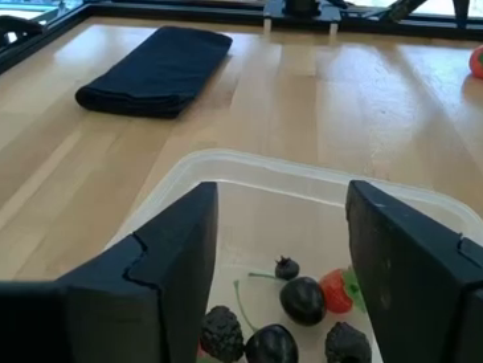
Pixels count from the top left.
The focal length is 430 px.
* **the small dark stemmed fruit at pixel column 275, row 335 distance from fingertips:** 13.7 centimeters
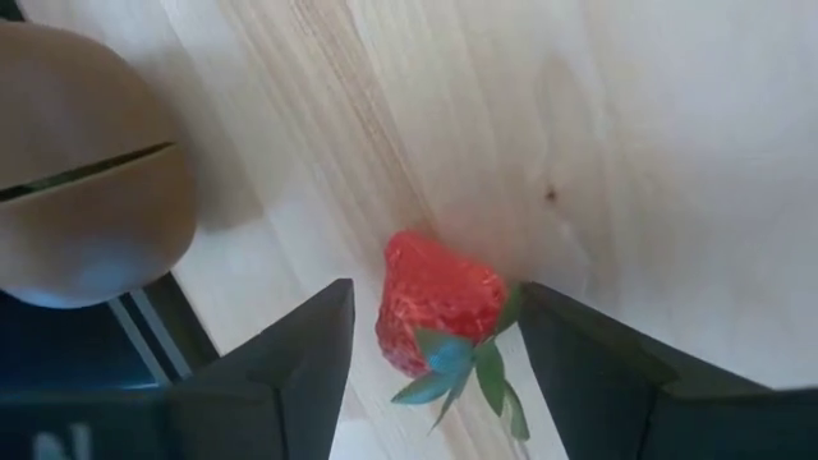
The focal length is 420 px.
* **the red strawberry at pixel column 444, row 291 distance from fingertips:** 1.9 centimeters
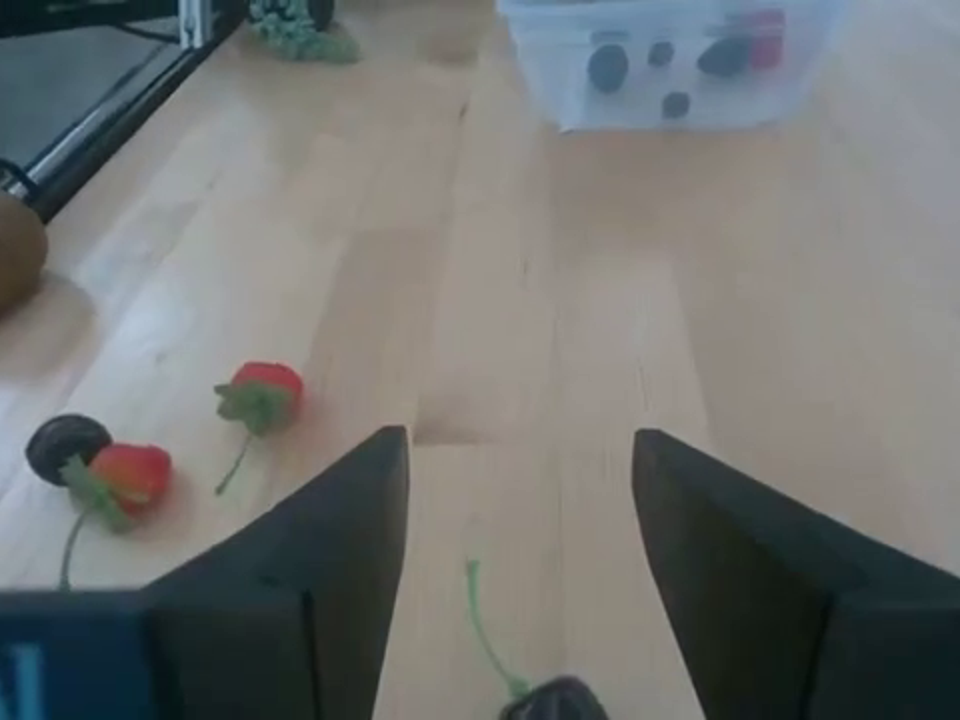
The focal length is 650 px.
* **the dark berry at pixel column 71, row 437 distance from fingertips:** 16.8 centimeters
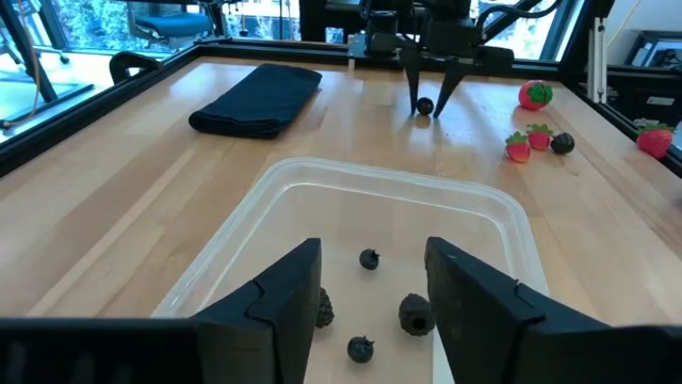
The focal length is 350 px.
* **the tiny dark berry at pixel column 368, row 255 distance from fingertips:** 15.6 centimeters
